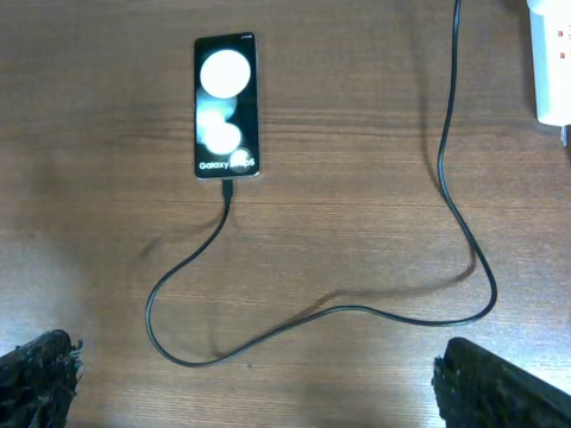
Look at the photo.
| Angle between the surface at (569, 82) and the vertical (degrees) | 81 |
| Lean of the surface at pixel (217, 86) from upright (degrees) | 90 |
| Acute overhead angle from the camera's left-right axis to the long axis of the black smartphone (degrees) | 87 |
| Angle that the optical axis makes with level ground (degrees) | 80 |
